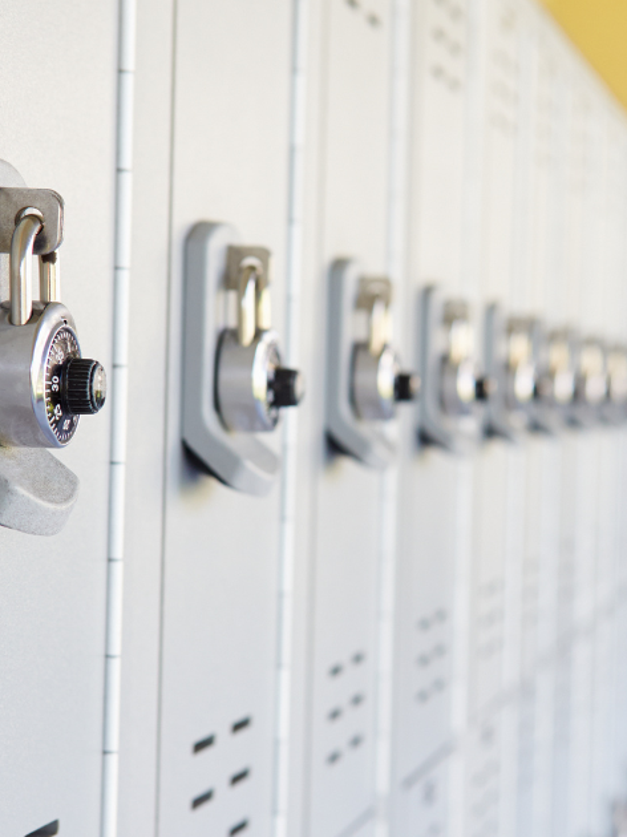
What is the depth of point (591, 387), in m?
1.996
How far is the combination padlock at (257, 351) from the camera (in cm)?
76.7
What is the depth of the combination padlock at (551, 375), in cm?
175.4
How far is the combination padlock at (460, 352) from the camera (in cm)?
127.0
